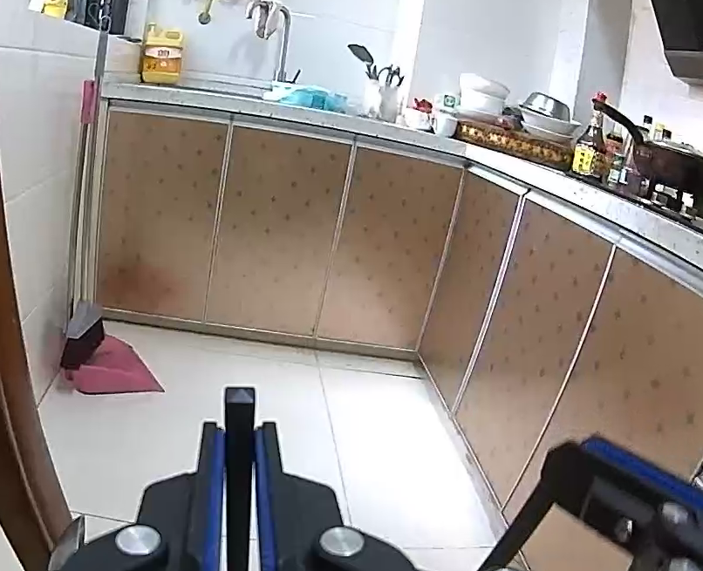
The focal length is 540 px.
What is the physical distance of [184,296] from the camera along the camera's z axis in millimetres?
1709

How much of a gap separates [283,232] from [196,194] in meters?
0.30

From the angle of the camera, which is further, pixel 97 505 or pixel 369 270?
pixel 369 270

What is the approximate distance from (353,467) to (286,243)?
74.1 cm

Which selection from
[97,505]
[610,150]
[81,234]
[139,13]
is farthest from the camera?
[139,13]

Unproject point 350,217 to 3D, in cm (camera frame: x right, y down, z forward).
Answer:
(-0.1, -21.5, 170.0)

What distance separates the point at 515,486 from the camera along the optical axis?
3.804 ft

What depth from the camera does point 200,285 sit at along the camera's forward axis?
1702mm

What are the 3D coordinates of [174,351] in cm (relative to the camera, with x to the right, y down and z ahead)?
(-55.3, 21.0, 161.7)

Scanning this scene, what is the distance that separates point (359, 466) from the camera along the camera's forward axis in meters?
1.32

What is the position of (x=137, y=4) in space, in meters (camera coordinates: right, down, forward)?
(-0.772, -1.104, 1.749)

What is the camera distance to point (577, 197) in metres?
1.09

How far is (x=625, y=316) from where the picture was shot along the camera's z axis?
912 millimetres

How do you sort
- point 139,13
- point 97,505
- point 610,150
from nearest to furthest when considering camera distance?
point 97,505 → point 610,150 → point 139,13

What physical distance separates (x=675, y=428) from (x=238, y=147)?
4.450 feet

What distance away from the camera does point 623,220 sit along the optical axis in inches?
36.75

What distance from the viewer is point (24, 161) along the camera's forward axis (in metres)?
0.90

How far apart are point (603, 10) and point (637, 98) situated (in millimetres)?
329

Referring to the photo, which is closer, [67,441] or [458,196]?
[67,441]

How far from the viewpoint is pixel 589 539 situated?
869mm

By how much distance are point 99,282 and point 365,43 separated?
4.402ft

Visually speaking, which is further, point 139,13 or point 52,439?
point 139,13

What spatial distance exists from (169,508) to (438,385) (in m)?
1.67
